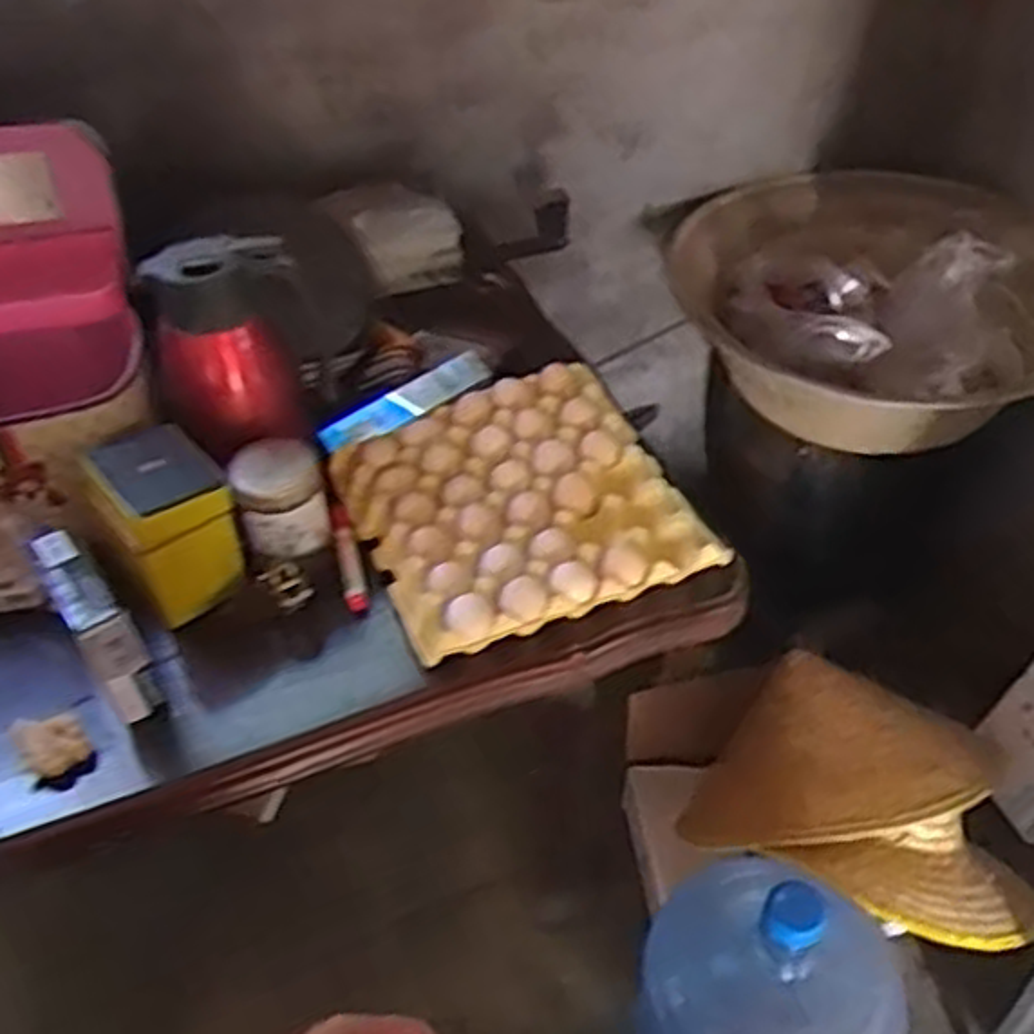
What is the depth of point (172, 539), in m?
0.956
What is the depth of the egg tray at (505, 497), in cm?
105.2
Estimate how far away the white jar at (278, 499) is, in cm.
102.5
